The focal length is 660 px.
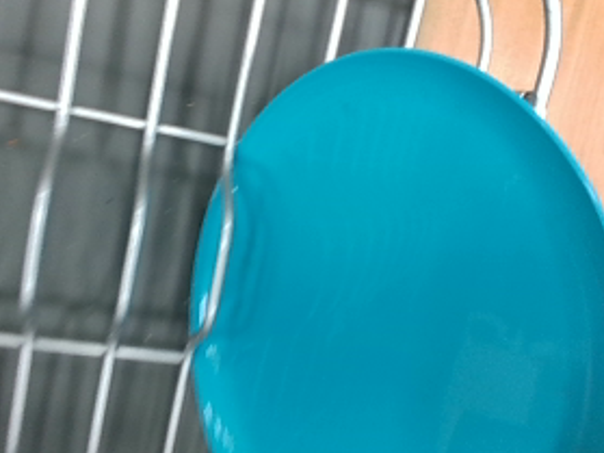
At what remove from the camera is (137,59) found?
25.9cm

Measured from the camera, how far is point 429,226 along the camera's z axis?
0.20 metres

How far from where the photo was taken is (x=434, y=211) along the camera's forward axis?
19.8 cm

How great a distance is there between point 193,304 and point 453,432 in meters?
0.12

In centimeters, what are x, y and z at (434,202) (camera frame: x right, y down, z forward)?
(3.9, -0.7, 19.7)

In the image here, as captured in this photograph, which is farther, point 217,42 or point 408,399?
point 217,42

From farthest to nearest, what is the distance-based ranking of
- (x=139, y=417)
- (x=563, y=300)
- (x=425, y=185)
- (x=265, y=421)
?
1. (x=139, y=417)
2. (x=265, y=421)
3. (x=425, y=185)
4. (x=563, y=300)

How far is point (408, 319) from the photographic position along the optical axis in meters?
0.21

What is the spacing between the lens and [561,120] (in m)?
0.34

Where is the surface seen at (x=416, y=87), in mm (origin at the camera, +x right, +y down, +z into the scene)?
(33, -40, 192)

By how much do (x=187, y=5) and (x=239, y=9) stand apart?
0.81 inches

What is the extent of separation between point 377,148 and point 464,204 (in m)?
0.04

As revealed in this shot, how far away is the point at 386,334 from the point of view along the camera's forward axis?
0.22m

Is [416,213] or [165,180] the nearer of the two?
[416,213]

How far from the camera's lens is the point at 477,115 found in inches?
7.08

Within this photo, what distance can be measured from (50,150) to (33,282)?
0.148 ft

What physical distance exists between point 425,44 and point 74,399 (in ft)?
0.73

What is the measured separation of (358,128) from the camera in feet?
0.70

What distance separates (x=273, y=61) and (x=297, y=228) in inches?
2.95

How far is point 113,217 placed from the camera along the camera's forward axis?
10.62 inches

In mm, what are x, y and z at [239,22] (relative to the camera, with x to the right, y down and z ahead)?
(-25, -82, 266)

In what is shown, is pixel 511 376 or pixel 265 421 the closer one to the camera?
pixel 511 376

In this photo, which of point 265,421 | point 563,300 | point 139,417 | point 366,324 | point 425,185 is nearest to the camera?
point 563,300
